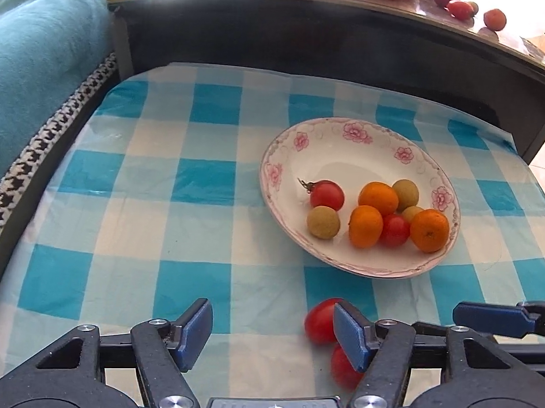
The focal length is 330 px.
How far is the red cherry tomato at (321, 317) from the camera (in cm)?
22.3
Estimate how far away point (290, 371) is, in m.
0.208
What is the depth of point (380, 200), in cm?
26.3
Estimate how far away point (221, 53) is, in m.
0.328
